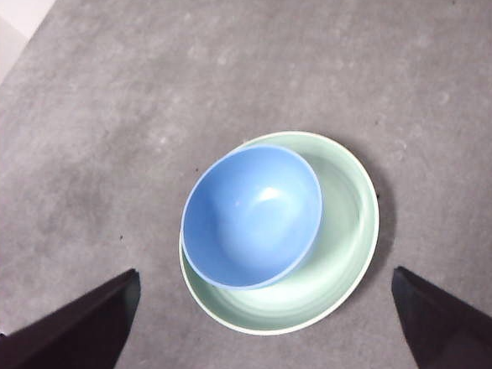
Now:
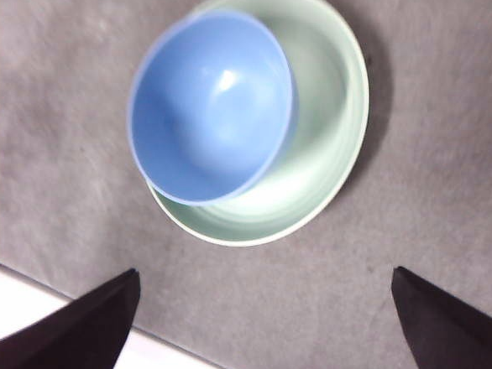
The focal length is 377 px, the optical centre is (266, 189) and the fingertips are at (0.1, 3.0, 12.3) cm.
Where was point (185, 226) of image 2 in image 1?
[209, 310]
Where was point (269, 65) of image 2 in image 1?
[304, 189]
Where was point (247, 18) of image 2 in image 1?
[292, 152]
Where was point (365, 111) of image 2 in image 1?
[376, 231]
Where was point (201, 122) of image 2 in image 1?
[238, 225]
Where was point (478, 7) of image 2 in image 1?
[461, 167]
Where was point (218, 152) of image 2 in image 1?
[249, 250]
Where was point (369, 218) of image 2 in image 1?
[375, 324]
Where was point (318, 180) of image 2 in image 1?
[331, 285]
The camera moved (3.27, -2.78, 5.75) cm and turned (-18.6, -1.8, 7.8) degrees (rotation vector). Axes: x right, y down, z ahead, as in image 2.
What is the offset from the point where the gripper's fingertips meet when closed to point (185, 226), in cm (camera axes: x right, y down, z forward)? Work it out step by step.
Same point in image 1: (209, 310)
Lens distortion: small
Without the rotation = (209, 310) rotated by (18.6, 1.8, -7.8) degrees = (232, 189)
Shift in x = 232 - 185 = 47 px
Pixels from centre = 232 - 266 = -34 px
Depth = (focal length × move right - pixels from centre × move ahead) / shift = (377 × 3.27 - (-34) × 5.75) / 47 = (1232.79 - (-195.5)) / 47 = 1428.29 / 47 = 30.4 cm
Right of the camera = (x - centre x) × depth / focal length = (185 - 266) × 30.4 / 377 = -6.5 cm
Down from the camera = (y - centre y) × depth / focal length = (226 - 189) × 30.4 / 377 = 3.0 cm
From the fingertips = (right, down, depth) - fingertips = (-6.5, 3.0, 30.4) - (0.1, 3.0, 12.3) = (-6.6, 0.0, 18.1) cm
Between the fingers? no
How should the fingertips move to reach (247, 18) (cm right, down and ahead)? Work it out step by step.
Same point in image 1: (292, 152)
Lens distortion: small
Without the rotation = (292, 152) rotated by (18.6, 1.8, -7.8) degrees = (292, 15)
Shift in x = 292 - 247 = 45 px
Pixels from centre = 292 - 266 = 26 px
Depth = (focal length × move right - pixels from centre × move ahead) / shift = (377 × 3.27 - 26 × 5.75) / 45 = (1232.79 - 149.5) / 45 = 1083.29 / 45 = 24.1 cm
Right of the camera = (x - centre x) × depth / focal length = (247 - 266) × 24.1 / 377 = -1.2 cm
Down from the camera = (y - centre y) × depth / focal length = (18 - 189) × 24.1 / 377 = -10.9 cm
From the fingertips = (right, down, depth) - fingertips = (-1.2, -10.9, 24.1) - (0.1, 3.0, 12.3) = (-1.3, -13.9, 11.8) cm
Between the fingers? no
